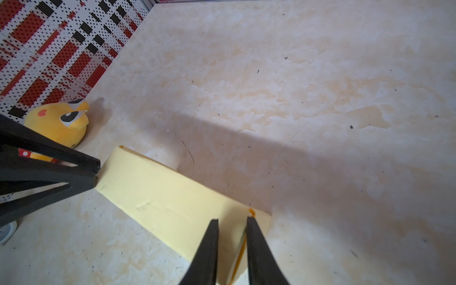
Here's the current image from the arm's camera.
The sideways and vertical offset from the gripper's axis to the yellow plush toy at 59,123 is 32 centimeters left and 2 centimeters down.
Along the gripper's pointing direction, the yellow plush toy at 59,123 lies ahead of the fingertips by 22 centimeters.
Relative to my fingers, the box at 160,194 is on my left.
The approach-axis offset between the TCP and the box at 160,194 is 3 centimeters.
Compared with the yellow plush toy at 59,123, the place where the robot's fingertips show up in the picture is lower.
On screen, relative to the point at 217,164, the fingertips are lower.
